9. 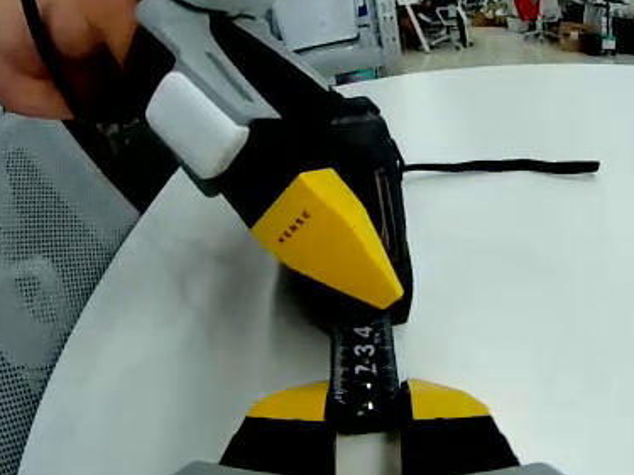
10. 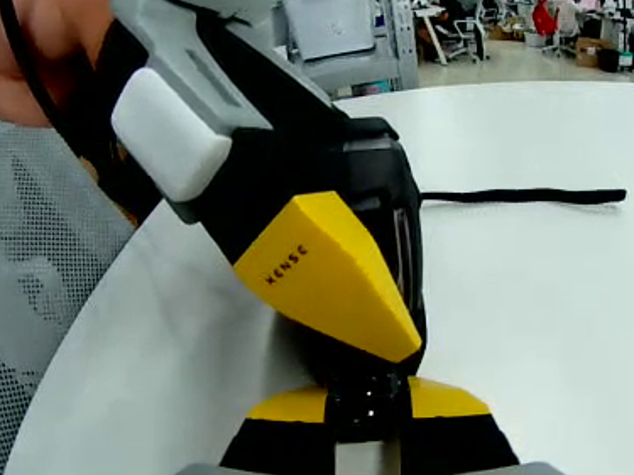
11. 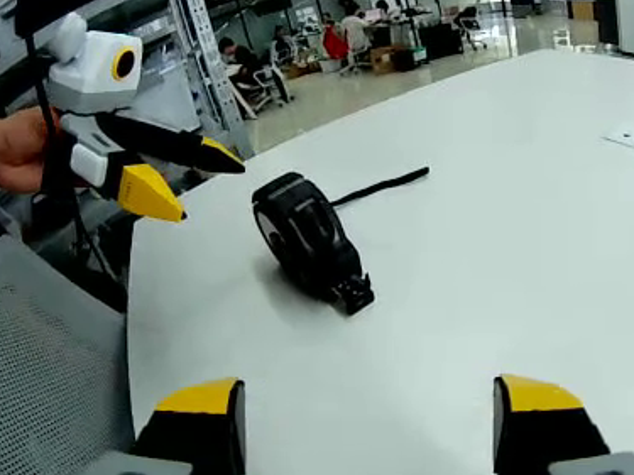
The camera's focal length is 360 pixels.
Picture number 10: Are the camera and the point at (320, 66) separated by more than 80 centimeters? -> Yes
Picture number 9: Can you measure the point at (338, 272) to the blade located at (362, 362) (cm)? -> 3.3 centimeters
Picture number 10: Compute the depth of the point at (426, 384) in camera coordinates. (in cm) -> 10.0 centimeters
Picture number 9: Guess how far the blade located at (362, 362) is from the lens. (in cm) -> 11.9 centimeters
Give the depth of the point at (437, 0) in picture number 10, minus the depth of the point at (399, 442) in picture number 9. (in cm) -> 346.7 centimeters
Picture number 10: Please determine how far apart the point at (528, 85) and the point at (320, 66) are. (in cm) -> 71.9 centimeters
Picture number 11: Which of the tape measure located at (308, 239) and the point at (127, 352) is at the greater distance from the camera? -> The point at (127, 352)
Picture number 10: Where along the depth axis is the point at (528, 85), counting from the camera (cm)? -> 39.3 centimeters
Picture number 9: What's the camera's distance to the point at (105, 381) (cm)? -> 16.4 centimeters
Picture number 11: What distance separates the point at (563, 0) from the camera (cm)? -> 378.3 centimeters
